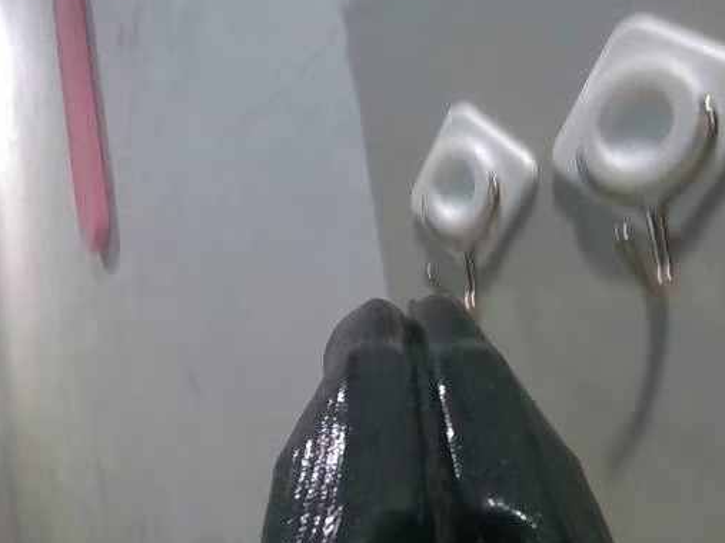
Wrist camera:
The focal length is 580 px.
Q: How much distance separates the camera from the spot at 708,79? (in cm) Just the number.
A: 13
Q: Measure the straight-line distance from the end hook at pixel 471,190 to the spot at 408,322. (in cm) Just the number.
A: 11
